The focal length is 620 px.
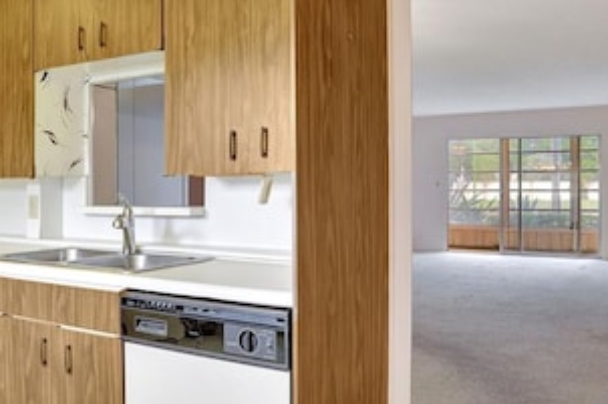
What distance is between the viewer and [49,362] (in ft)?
7.39

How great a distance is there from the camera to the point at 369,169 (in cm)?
218

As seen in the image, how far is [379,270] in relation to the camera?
2281 mm

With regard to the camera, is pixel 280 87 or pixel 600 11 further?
pixel 600 11

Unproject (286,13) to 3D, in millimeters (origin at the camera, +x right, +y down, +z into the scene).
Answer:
(-66, -675, 2163)

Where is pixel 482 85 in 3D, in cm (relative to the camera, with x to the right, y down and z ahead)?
(218, -146, 783)

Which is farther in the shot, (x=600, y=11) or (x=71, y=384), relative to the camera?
(x=600, y=11)

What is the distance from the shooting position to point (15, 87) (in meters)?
2.93

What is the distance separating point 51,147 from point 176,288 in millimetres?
1364

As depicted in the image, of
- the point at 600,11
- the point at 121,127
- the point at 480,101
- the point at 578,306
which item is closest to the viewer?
the point at 121,127

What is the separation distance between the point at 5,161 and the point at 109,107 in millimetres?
626

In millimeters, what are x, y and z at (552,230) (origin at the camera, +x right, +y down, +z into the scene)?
(4050, 436, 10670)

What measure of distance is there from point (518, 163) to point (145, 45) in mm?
9276

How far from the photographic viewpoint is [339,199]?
1.95m

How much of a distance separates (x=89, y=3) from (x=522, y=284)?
640cm

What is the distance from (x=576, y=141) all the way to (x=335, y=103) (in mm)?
9459

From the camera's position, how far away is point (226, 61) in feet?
7.48

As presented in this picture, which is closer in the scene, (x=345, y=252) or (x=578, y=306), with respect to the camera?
(x=345, y=252)

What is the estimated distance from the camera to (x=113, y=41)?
8.47 feet

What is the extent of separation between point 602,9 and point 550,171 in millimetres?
6357

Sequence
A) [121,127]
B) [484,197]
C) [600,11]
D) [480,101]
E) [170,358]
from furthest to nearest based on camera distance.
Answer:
1. [484,197]
2. [480,101]
3. [600,11]
4. [121,127]
5. [170,358]

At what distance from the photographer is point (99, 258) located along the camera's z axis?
113 inches

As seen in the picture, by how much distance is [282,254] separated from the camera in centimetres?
261
